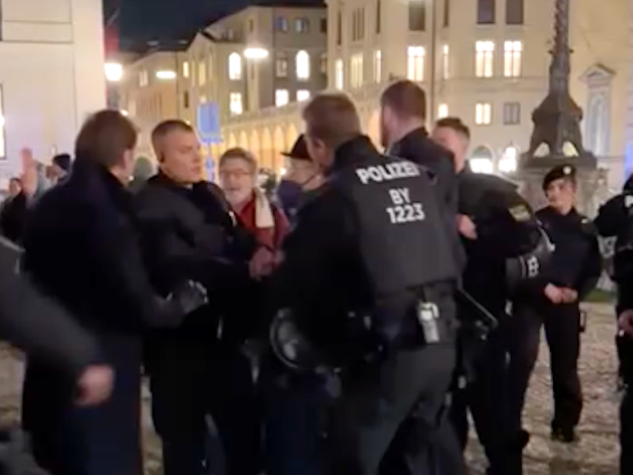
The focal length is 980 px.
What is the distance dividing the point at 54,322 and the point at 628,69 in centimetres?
3087

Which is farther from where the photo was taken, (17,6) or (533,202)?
(17,6)

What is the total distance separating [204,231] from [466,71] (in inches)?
2323

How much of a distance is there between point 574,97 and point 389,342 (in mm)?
47638

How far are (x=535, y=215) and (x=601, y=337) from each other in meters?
5.63

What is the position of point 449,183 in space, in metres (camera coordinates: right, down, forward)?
(0.64, -0.26, 4.75)

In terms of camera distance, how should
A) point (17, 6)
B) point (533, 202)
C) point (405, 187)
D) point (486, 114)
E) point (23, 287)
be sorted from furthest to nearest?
point (486, 114) > point (17, 6) > point (533, 202) > point (405, 187) > point (23, 287)

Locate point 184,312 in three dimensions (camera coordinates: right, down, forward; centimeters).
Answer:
(-60, 34, 447)

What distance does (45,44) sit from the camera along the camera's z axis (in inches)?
863

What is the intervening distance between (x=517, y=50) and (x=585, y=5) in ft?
24.8

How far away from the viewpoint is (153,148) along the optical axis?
5.02 metres

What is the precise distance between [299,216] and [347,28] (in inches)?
2926

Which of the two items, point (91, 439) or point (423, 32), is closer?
point (91, 439)

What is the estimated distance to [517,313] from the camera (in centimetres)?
644

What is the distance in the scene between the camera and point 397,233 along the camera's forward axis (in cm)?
400

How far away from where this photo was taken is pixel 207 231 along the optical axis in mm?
4831

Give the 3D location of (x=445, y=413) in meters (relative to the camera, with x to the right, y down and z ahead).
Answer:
(0.59, 0.81, 4.52)

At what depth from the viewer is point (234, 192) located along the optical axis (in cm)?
564

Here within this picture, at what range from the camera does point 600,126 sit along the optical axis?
4249 cm

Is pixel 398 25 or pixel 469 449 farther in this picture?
pixel 398 25

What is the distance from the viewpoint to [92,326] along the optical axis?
4.21 meters

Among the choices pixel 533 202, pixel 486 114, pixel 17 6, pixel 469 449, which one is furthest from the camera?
pixel 486 114

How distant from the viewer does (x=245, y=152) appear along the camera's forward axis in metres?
5.83
